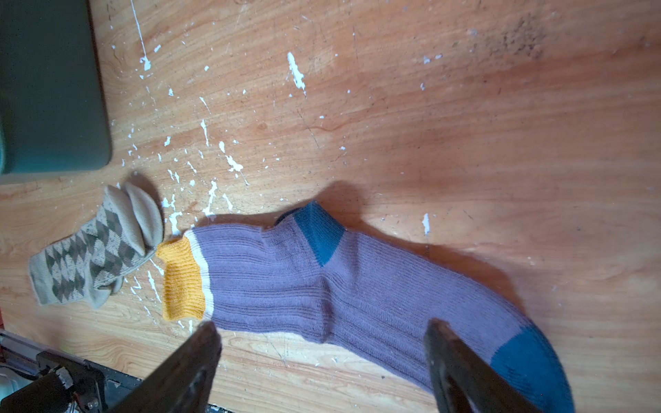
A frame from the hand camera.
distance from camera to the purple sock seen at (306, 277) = 18.1 centimetres.
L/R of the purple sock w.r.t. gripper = Left.
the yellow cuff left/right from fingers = 13.8 centimetres to the left.
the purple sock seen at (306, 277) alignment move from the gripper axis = 1.1 centimetres to the left, 4.4 centimetres down.
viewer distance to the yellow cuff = 23.1 centimetres.
